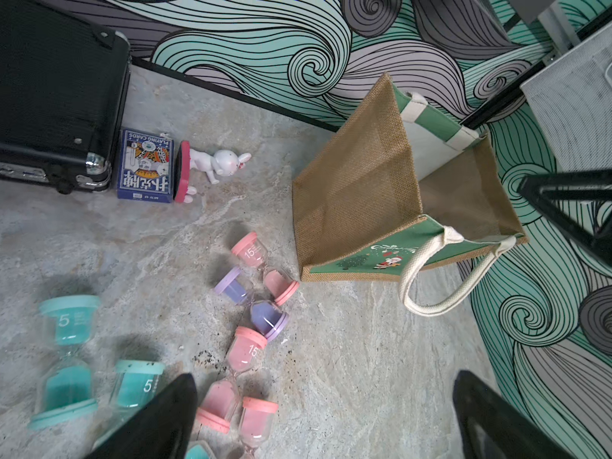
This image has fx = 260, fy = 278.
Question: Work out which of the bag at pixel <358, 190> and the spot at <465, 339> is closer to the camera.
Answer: bag at pixel <358, 190>

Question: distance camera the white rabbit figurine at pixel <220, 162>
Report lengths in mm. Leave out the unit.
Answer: 393

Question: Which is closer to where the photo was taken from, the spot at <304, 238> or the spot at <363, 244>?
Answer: spot at <363, 244>

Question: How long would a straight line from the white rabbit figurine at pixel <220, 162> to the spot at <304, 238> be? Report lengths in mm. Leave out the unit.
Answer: 167

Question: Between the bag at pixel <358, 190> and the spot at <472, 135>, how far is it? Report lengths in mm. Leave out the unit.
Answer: 216

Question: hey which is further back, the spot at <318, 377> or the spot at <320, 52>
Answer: spot at <320, 52>

